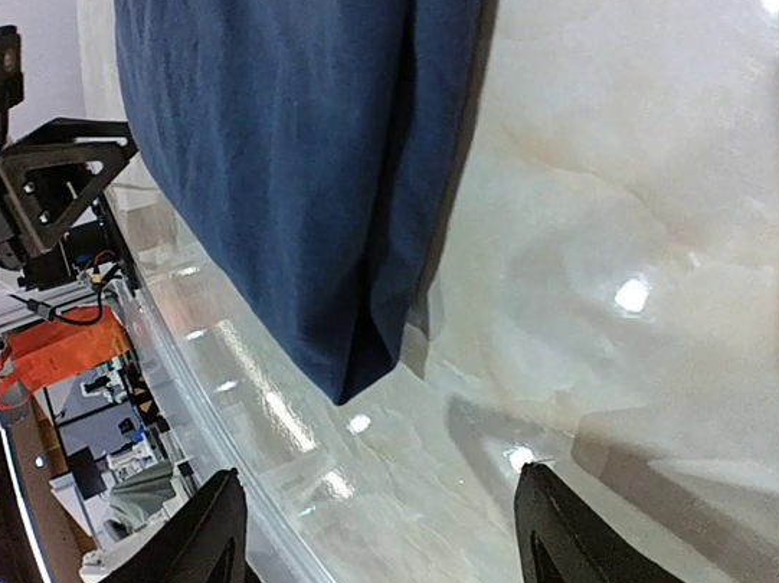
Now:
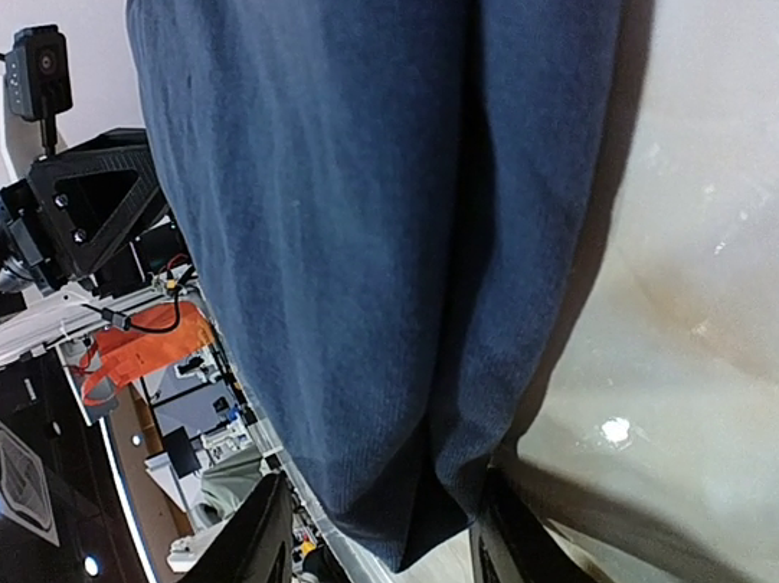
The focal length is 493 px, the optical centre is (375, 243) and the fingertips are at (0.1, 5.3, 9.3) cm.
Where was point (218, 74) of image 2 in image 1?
[228, 37]
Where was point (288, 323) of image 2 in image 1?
[272, 194]
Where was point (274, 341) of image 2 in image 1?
[256, 218]
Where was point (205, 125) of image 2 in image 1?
[210, 75]
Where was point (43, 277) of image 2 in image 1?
[11, 251]
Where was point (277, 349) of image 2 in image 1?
[257, 222]
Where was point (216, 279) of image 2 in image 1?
[203, 190]
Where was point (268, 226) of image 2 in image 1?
[261, 134]
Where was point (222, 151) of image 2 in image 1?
[225, 90]
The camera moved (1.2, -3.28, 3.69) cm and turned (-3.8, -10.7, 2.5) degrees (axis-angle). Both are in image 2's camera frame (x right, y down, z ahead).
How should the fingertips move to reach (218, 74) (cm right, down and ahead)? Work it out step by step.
Same point in image 1: (228, 37)
Lens distortion: large, but it has little effect on this depth
Corrected for the turn = (228, 37) rotated by (3.8, 10.7, -2.5) degrees = (312, 11)
Disparity in x = 312 - 218 = 94 px
Pixels from centre = 312 - 375 = -63 px
Depth = (focal length × move right - pixels from centre × move ahead) / disparity = (493 × 1.2 - (-63) × 3.69) / 94 = (591.6 - (-232.47)) / 94 = 824.07 / 94 = 8.8 cm
Right of the camera ≈ -3.0 cm
Down from the camera ≈ -3.3 cm
Offset = (right, down, depth) - fingertips = (-3.0, -3.3, 8.8) - (0.1, 5.3, 9.3) = (-3.1, -8.6, -0.5) cm
Would the fingertips close on that exact spot? no
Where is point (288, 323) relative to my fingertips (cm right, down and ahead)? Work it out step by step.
Same point in image 1: (272, 194)
Lens distortion: small
Corrected for the turn = (272, 194) rotated by (3.8, 10.7, -2.5) degrees = (362, 165)
Disparity in y = 165 - 323 = -158 px
Pixels from centre = 165 - 243 = -78 px
Depth = (focal length × move down - pixels from centre × move ahead) / disparity = (493 × (-3.28) - (-78) × 3.69) / (-158) = (-1617.04 - (-287.82)) / (-158) = -1329.22 / (-158) = 8.4 cm
Right of the camera = (x - centre x) × depth / focal length = (288 - 375) × 8.4 / 493 = -1.5 cm
Down from the camera = (y - centre y) × depth / focal length = (323 - 243) × 8.4 / 493 = 1.4 cm
Offset = (right, down, depth) - fingertips = (-1.5, 1.4, 8.4) - (0.1, 5.3, 9.3) = (-1.6, -3.9, -0.9) cm
Would the fingertips close on that exact spot? no
